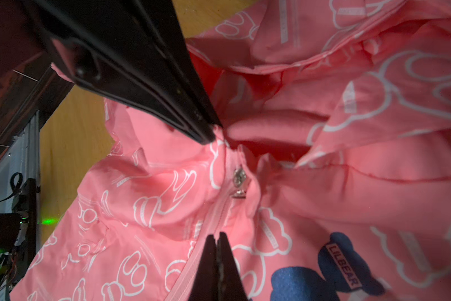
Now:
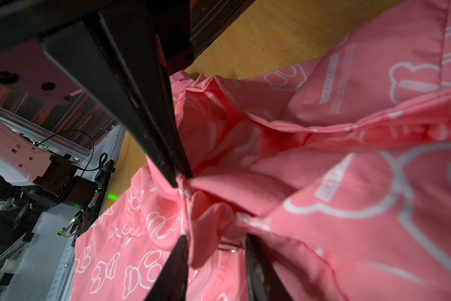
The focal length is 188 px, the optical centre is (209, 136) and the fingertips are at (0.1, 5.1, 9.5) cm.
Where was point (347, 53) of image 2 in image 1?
out of view
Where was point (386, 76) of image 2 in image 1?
[327, 7]
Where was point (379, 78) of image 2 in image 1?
[322, 10]
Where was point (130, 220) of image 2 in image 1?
[86, 237]
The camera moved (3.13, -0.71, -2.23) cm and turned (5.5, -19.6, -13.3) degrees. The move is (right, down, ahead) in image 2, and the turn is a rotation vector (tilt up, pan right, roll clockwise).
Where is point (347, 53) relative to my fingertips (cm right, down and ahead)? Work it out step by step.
Same point in image 1: out of view, so can't triangulate
Depth by eye: about 13.8 cm
Right of the camera: about 10.1 cm
Down from the camera: about -5.7 cm
From the fingertips = (right, down, depth) - fingertips = (10.1, -5.7, 13.8) - (0.1, 5.1, 9.5) = (10.0, -10.8, 4.3) cm
Would the fingertips close on that exact spot? no
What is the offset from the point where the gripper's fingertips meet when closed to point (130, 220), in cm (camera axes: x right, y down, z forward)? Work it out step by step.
Same point in image 1: (86, 237)
Lens distortion: small, but non-square pixels can throw off triangulation
Depth by eye: about 29.9 cm
Right of the camera: about -12.6 cm
Down from the camera: about 12.5 cm
From the fingertips = (right, down, depth) - fingertips = (-12.6, 12.5, 29.9) - (0.1, 5.1, 9.5) = (-12.7, 7.4, 20.4) cm
Would the fingertips close on that exact spot? no
